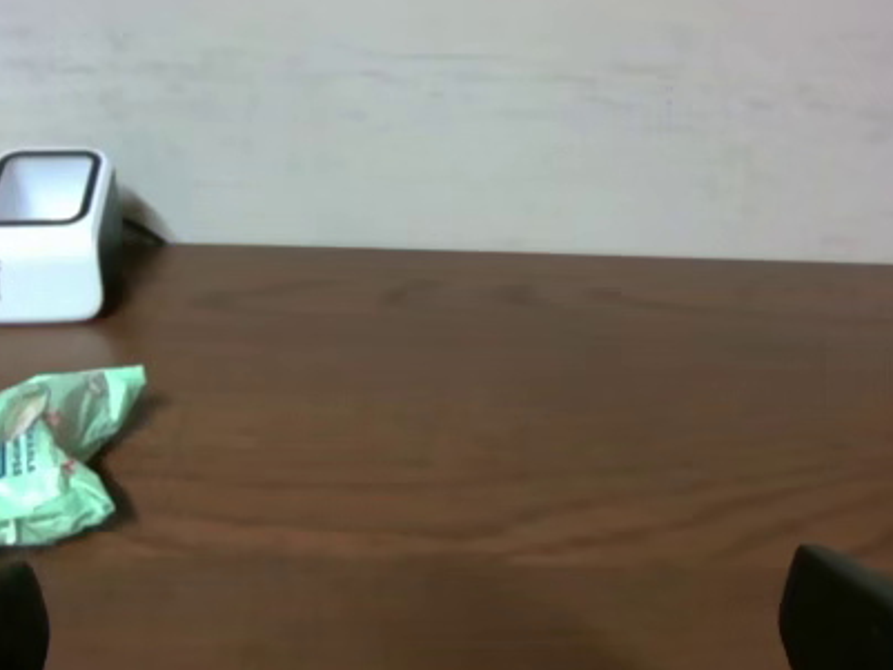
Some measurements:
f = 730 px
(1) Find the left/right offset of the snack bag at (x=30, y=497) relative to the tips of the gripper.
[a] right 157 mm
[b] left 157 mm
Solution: b
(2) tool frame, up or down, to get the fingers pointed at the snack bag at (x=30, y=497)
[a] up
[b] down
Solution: b
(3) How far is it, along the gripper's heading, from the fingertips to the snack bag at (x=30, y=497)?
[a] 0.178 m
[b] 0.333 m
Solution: a
